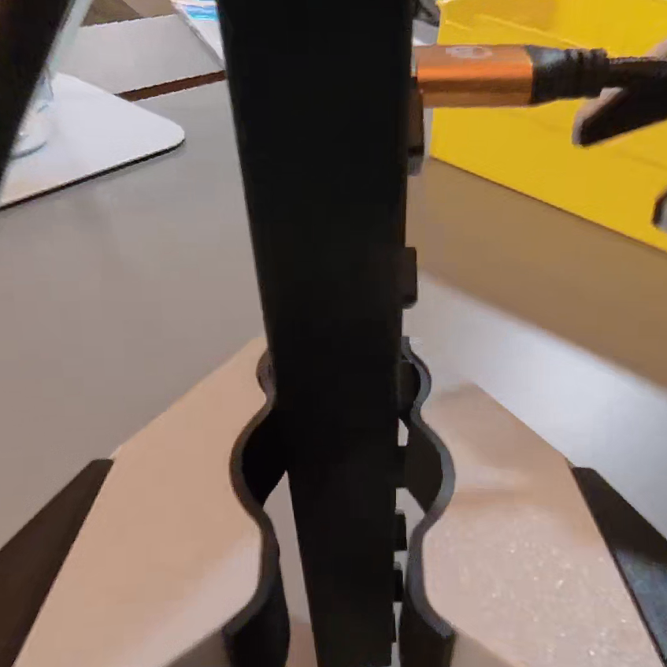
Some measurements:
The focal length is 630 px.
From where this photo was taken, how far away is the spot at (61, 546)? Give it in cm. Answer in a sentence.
It's about 7.9 cm away.

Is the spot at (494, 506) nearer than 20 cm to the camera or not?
Yep.

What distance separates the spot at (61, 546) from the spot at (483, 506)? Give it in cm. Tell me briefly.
Straight line: 5.5 cm.

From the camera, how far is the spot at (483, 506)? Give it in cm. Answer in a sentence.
I'd say 8.4 cm.

